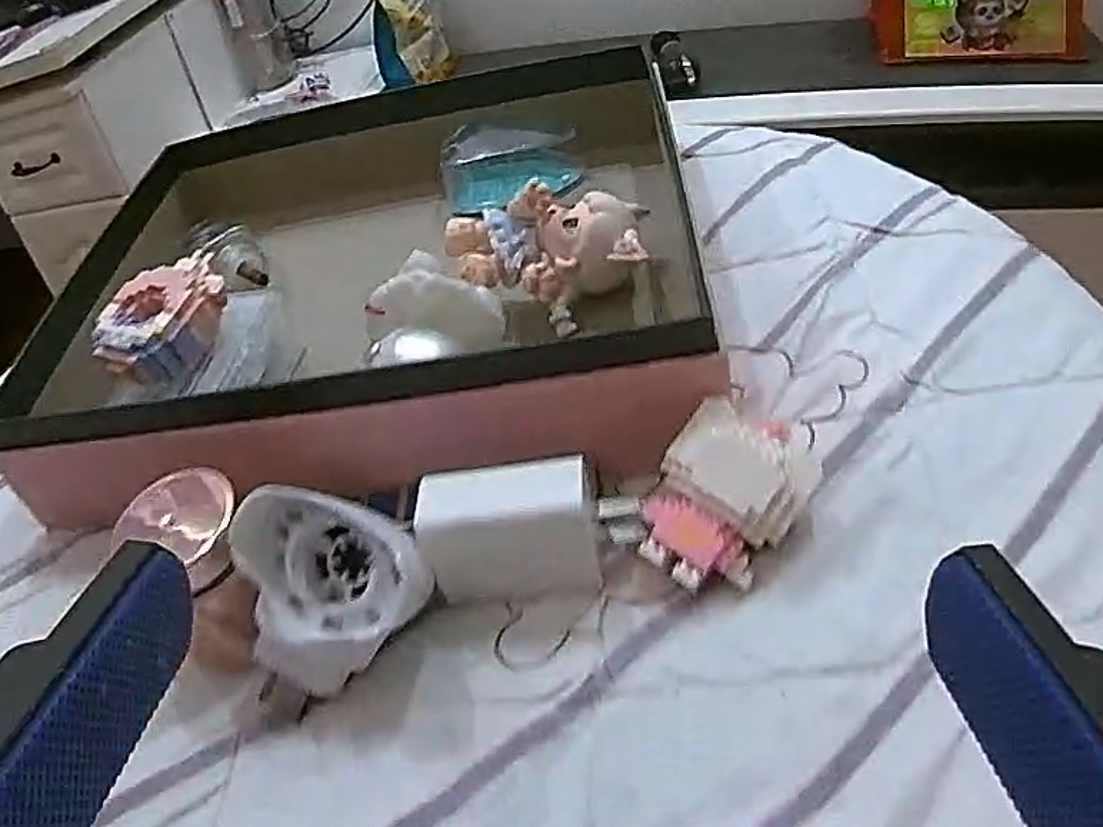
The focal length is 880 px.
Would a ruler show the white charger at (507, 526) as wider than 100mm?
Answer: nope
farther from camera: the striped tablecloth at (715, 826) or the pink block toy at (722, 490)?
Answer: pink block toy
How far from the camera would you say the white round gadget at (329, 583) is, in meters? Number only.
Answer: 0.244
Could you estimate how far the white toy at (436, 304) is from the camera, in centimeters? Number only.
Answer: 30.8
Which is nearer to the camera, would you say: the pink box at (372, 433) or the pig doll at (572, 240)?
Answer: pink box
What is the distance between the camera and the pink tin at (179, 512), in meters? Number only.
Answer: 0.246
